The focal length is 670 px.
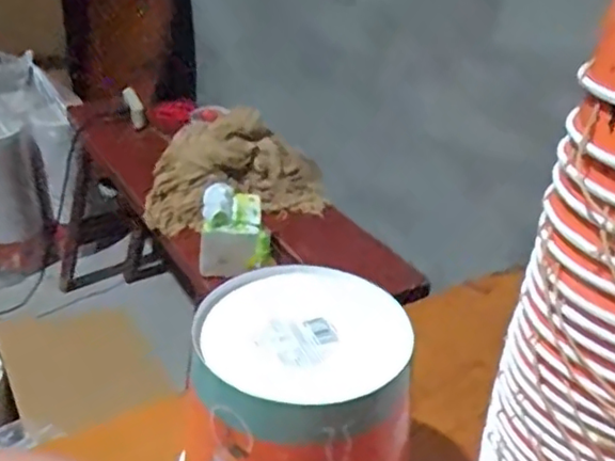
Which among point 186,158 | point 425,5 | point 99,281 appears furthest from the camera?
point 99,281

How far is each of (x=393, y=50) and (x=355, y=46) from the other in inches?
3.38

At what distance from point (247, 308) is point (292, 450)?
0.10 metres

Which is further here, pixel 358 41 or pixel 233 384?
pixel 358 41

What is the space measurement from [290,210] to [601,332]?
2.928 ft

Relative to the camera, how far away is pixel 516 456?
42.5 cm

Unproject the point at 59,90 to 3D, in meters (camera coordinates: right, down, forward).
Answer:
(-0.630, -0.356, 1.678)

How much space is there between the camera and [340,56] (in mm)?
1416

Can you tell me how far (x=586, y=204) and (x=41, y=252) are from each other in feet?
5.48

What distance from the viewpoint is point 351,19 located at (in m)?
1.33

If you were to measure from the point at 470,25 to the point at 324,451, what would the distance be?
1214mm

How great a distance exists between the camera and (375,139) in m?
1.57

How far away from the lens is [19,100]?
5.601ft

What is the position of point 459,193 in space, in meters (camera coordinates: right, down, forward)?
(0.363, -0.088, 1.620)

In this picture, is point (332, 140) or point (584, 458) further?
point (332, 140)

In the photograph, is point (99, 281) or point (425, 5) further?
point (99, 281)

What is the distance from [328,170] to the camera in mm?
1607

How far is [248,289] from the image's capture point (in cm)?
43.1

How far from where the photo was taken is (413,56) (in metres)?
1.43

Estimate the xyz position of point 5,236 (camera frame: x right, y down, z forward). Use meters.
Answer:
(-0.774, 0.015, 1.678)

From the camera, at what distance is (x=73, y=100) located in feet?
5.57

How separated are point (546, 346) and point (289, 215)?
859mm

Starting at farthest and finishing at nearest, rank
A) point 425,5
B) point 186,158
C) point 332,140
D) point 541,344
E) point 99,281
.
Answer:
1. point 99,281
2. point 332,140
3. point 425,5
4. point 186,158
5. point 541,344
